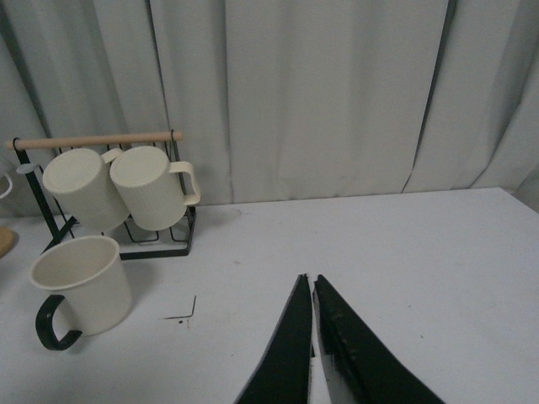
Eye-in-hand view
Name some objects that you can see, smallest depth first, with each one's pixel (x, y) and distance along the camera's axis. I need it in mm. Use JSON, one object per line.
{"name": "cream mug", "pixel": [86, 281], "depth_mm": 349}
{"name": "cream mug", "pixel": [146, 180], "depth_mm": 419}
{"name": "cream mug", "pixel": [78, 178], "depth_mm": 423}
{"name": "black metal mug rack", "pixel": [168, 140], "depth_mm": 495}
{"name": "gray curtain", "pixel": [269, 99], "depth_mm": 524}

